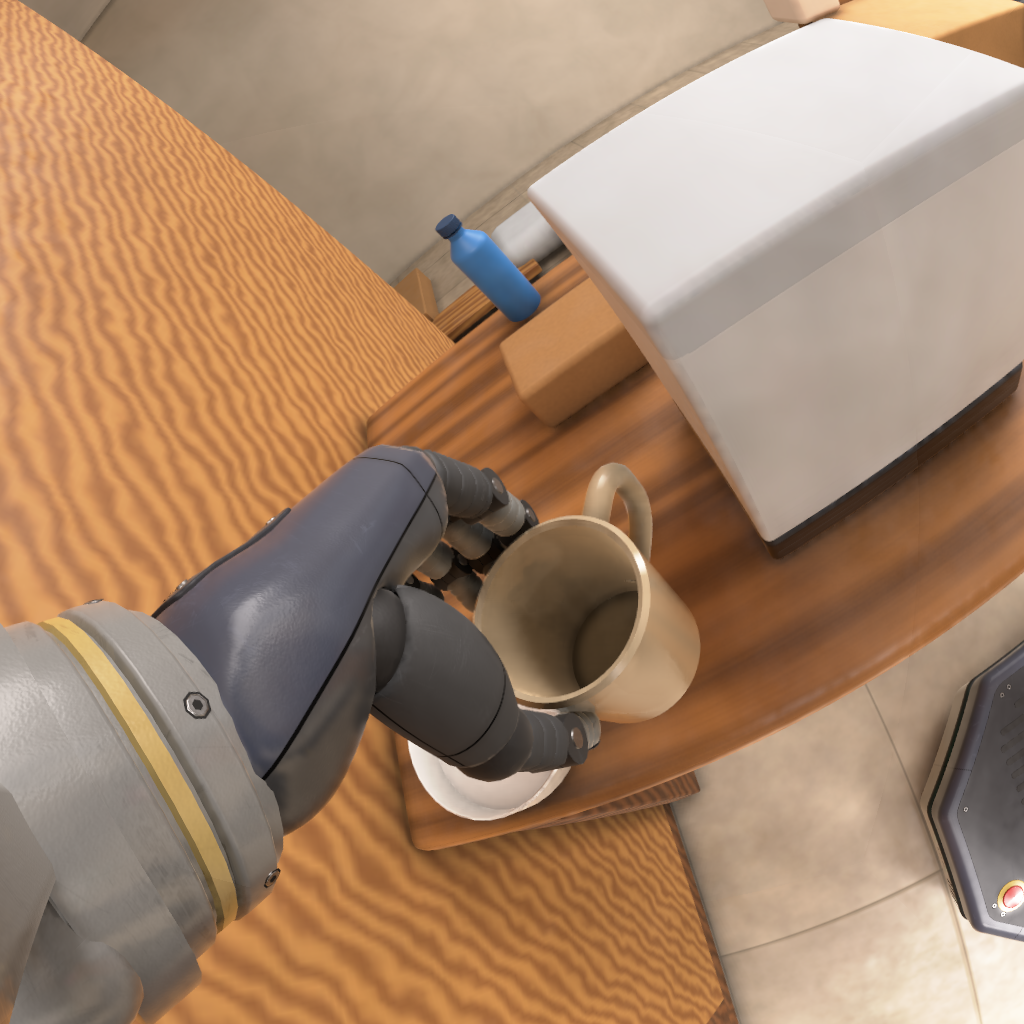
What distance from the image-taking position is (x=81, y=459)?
32.5 cm

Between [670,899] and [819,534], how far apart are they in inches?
29.62

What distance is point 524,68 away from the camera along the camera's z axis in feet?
6.831

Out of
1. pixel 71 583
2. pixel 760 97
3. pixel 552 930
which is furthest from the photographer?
pixel 552 930

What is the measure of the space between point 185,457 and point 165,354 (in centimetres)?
14.1

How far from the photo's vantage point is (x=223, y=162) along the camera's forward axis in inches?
31.38

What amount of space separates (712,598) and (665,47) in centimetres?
330.9

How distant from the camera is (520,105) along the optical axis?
2255 millimetres

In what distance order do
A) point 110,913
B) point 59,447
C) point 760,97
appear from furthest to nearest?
point 59,447 > point 760,97 > point 110,913

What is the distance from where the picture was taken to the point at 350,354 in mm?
842

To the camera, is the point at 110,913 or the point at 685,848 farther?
the point at 685,848

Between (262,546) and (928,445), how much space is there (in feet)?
1.187

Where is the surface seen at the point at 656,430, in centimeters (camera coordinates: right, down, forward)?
(12.4, -7.0, 43.0)

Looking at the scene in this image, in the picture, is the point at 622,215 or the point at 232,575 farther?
the point at 622,215

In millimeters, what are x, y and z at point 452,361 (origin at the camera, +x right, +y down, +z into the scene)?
(-80, -203, 676)

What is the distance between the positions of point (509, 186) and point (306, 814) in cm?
321.6

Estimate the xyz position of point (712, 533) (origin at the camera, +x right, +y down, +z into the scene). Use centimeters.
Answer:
(14.8, 1.6, 36.2)

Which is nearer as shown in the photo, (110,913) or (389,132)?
(110,913)

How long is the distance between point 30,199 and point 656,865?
1.324 meters

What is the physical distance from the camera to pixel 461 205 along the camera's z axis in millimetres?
2676

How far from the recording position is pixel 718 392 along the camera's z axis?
185mm

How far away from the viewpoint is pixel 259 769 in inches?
2.43

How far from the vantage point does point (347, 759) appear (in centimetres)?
8.1
